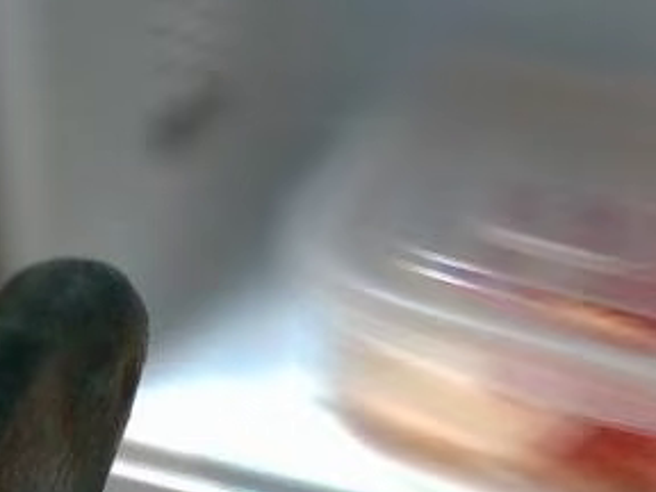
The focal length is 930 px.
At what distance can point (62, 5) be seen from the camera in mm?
243

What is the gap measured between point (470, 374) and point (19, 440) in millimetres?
187

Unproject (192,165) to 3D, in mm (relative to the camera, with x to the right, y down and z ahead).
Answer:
(-47, -29, 325)

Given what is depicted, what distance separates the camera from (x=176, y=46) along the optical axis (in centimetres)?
31.2

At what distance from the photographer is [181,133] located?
324 mm

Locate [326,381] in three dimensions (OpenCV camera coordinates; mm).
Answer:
(0, 38, 256)

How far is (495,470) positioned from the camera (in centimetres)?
23.5

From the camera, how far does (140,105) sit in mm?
294

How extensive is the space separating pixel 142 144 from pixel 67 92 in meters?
0.047

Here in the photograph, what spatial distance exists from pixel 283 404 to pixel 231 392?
1.5cm

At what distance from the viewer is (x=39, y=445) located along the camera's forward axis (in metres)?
0.073

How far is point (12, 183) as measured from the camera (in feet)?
0.790

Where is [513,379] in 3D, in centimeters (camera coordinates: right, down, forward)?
(5.0, 3.5, 24.3)

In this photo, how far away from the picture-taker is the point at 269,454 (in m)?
0.238

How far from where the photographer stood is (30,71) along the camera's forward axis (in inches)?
9.33
